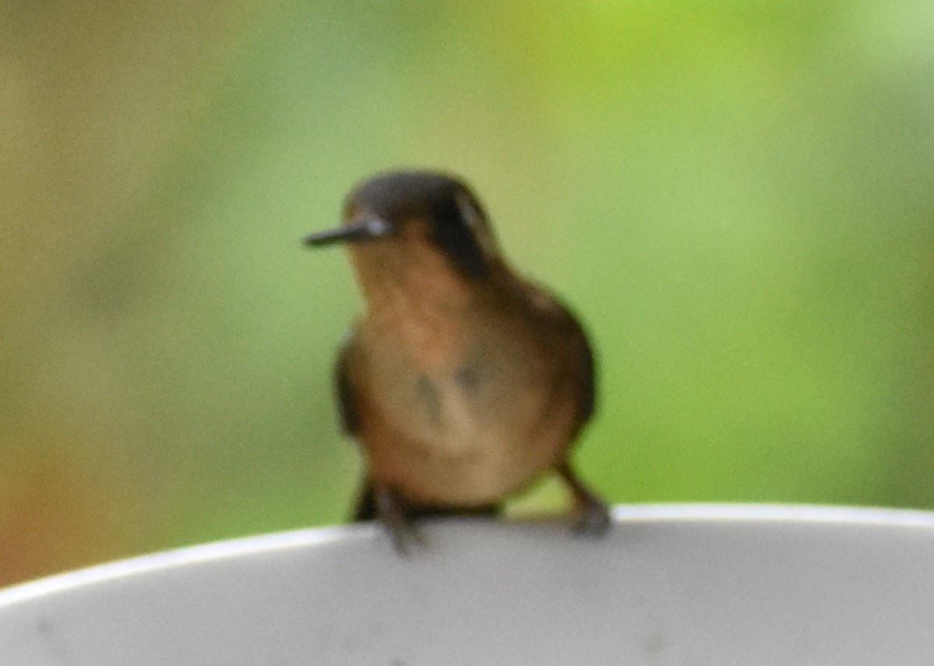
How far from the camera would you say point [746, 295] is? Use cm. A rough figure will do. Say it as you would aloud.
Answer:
thirty-nine centimetres
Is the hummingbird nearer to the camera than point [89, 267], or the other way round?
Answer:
the hummingbird
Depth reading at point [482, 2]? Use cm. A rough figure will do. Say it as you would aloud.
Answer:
thirty-seven centimetres
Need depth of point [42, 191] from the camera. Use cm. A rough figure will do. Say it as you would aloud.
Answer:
thirty-six centimetres
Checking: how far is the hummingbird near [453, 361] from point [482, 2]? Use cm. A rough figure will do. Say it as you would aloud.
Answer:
twelve centimetres
